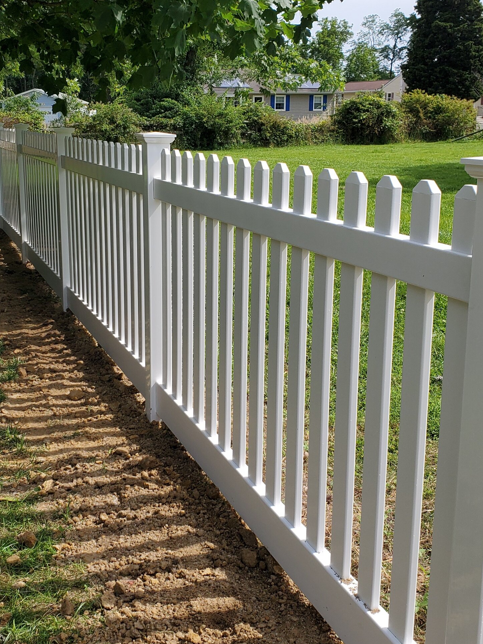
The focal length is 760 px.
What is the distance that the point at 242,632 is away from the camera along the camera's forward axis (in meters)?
2.72

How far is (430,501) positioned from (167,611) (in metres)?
1.33

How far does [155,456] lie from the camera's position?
4085mm

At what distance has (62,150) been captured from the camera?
6.65 m

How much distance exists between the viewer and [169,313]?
423cm

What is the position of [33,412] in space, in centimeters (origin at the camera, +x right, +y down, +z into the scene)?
(-127, 55, 464)

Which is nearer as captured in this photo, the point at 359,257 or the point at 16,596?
the point at 359,257

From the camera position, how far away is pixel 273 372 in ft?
9.91

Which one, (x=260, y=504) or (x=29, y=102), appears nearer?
(x=260, y=504)

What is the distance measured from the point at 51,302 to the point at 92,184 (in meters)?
2.07

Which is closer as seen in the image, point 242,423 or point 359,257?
point 359,257

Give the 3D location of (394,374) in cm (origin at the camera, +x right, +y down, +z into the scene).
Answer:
(99, 34, 501)

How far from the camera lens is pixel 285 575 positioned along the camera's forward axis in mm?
3063

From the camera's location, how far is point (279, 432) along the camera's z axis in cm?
301

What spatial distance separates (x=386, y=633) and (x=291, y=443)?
0.78 m

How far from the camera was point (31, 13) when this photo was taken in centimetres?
655

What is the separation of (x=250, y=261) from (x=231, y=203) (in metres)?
1.41

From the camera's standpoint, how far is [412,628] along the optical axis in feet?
7.27

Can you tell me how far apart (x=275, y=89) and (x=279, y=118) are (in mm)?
13903

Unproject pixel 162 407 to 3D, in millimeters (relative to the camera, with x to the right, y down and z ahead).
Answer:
(-453, 486, 4383)

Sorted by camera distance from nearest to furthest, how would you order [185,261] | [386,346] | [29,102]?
[386,346] < [185,261] < [29,102]

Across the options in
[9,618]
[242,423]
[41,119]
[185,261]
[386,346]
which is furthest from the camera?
[41,119]

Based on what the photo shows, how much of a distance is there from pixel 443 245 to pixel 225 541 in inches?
71.9
